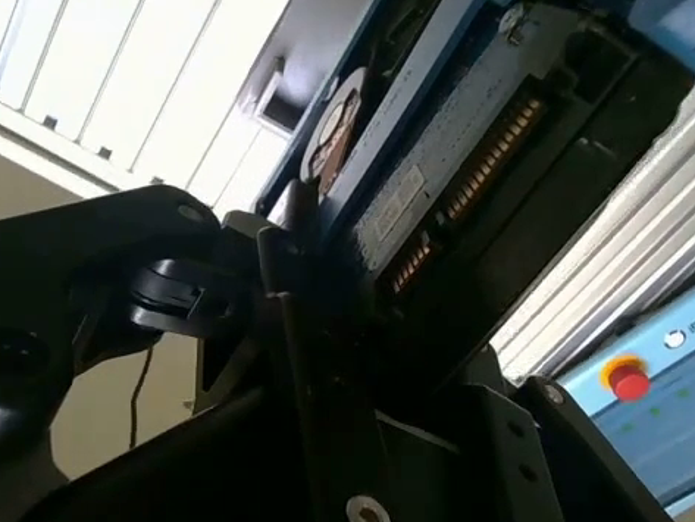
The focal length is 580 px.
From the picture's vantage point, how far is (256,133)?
0.40 m

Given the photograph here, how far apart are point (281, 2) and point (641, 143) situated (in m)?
0.33

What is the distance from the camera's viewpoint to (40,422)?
0.208 feet

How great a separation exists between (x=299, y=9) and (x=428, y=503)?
0.34m

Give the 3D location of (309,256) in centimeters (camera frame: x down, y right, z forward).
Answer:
(-0.1, -0.8, 12.5)

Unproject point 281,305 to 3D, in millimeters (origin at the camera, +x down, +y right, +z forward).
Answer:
(7, -11, 96)

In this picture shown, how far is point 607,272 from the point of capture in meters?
0.48

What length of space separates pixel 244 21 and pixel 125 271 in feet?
1.04

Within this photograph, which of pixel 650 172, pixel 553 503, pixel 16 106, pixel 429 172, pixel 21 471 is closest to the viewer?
pixel 21 471

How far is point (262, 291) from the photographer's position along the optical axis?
10.6 cm

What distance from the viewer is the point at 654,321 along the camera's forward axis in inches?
18.48

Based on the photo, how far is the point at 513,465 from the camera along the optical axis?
8.7cm

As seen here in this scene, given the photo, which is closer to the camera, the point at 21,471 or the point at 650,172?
the point at 21,471

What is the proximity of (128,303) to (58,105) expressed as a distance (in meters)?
0.35

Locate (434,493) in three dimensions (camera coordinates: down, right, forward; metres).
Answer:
(0.034, 0.013, 0.084)

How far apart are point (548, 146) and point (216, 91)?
33.6cm

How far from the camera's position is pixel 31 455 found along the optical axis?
2.54 inches

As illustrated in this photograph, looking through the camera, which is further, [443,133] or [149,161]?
[149,161]

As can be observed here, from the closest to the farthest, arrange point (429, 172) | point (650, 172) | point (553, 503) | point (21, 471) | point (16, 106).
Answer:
1. point (21, 471)
2. point (553, 503)
3. point (429, 172)
4. point (16, 106)
5. point (650, 172)

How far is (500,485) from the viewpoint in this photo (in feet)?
0.27

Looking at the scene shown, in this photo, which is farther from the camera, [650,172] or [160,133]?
[650,172]

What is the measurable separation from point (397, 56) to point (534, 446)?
4.19 inches

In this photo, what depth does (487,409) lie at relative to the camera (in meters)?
0.10
